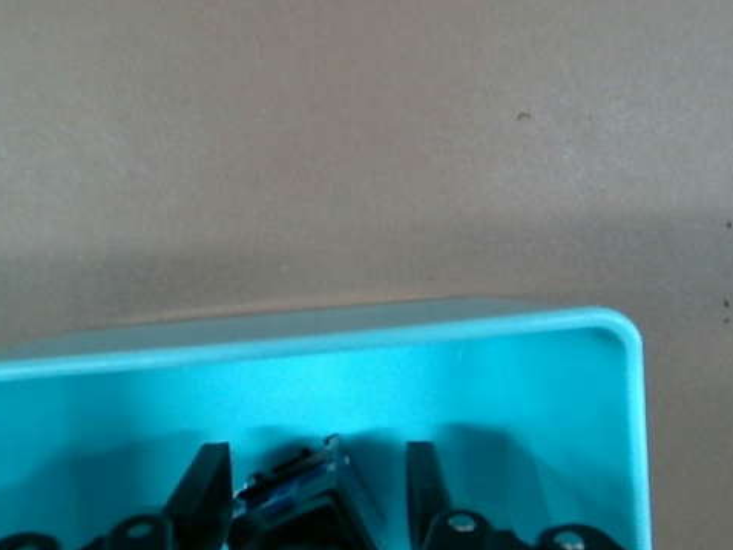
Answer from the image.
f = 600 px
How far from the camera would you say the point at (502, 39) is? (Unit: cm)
roughly 16.5 centimetres
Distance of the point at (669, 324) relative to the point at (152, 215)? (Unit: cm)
roughly 15.2 centimetres
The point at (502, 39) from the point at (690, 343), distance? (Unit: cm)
roughly 10.5 centimetres
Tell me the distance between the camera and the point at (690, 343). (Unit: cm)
roughly 17.7 centimetres
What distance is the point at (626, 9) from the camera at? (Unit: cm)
roughly 16.6 centimetres
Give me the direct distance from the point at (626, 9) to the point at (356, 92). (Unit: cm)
roughly 8.0 centimetres
